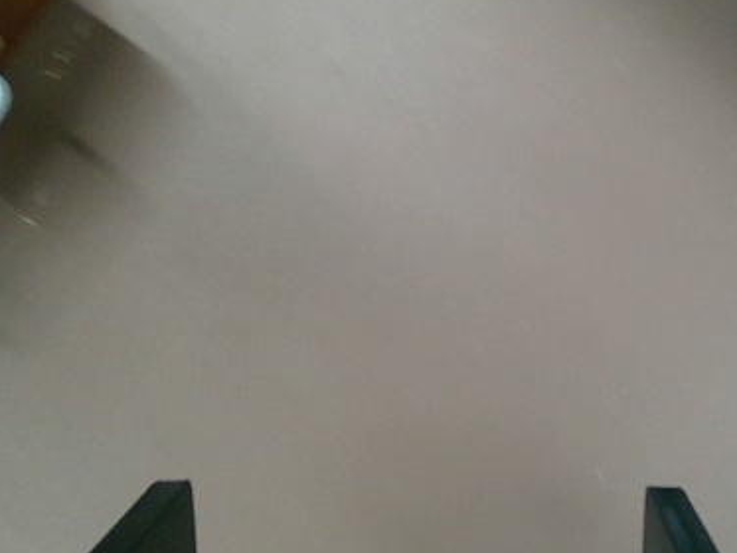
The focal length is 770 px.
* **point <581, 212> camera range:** 602 millimetres
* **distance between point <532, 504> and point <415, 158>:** 299 millimetres
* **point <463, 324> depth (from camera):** 624 millimetres
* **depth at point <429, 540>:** 641 millimetres
